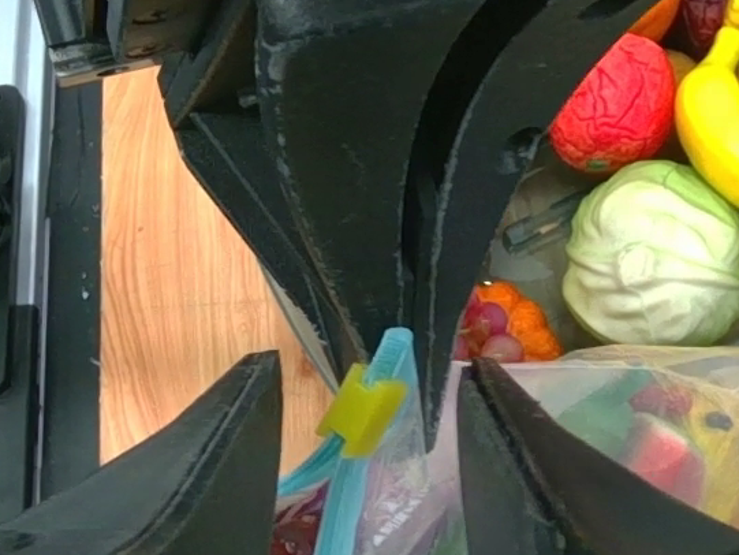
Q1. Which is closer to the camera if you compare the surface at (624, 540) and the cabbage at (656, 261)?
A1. surface at (624, 540)

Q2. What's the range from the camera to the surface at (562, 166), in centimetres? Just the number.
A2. 50.8

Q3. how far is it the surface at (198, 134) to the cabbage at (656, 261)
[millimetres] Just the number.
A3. 279

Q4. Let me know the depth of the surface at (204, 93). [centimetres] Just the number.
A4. 13.5

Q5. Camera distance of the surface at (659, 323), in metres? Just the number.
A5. 0.402

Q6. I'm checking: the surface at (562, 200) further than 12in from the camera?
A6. Yes.

